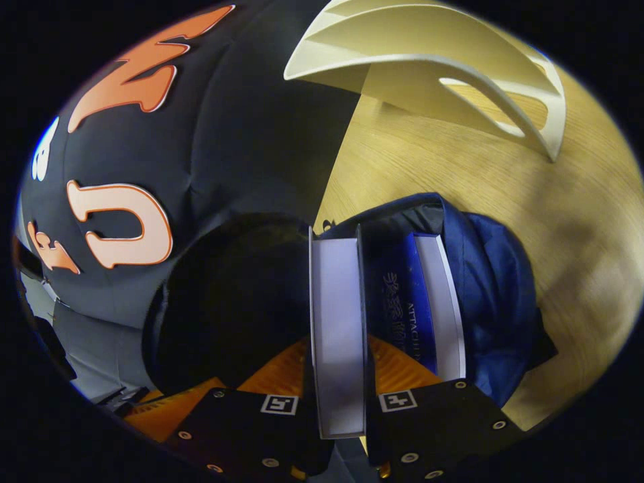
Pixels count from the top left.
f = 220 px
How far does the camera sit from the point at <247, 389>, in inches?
2.9
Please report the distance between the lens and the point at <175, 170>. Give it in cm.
32.0
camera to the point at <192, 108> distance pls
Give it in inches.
9.9
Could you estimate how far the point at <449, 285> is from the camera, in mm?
141
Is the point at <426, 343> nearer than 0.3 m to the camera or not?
yes
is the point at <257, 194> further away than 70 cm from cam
no
